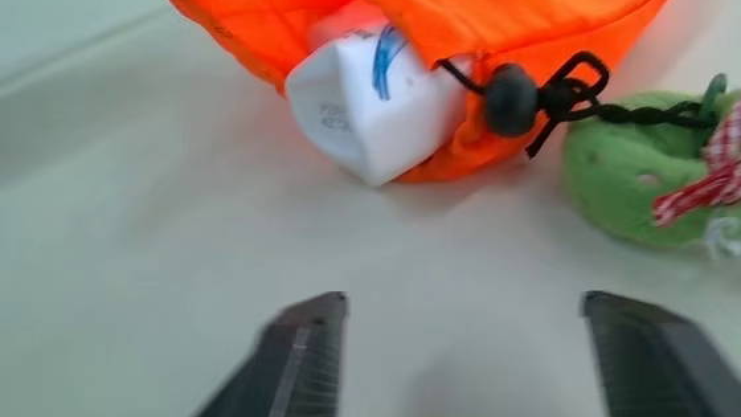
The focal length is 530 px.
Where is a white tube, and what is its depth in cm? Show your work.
Pixel: (364, 102)
Edge pixels: (314, 50), (431, 153)
Span in the image = √((431 − 314)² + (153 − 50)²) = 156 px
True span ≈ 4.5 cm
Depth = focal length × true span / span in the image = 530 × 4.5 / 156 = 15.3 cm
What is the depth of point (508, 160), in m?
0.17
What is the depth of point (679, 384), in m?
0.07
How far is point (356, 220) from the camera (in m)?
0.16
